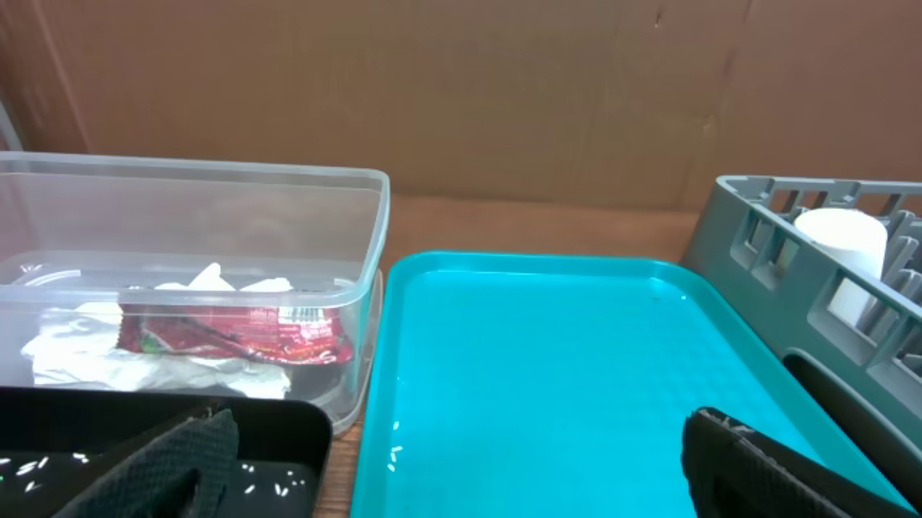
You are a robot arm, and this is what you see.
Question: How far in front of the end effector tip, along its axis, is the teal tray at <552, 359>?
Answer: The teal tray at <552, 359>: 21.9 cm.

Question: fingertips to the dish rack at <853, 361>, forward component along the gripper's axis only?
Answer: About 17.2 cm.

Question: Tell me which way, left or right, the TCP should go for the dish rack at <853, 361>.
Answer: Right for the dish rack at <853, 361>.

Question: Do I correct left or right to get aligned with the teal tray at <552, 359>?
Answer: right

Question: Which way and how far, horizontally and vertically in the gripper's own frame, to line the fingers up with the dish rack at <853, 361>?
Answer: Move 25.4 cm right and 12.0 cm down.

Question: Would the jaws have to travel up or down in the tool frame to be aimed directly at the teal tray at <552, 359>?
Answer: You'd move down.

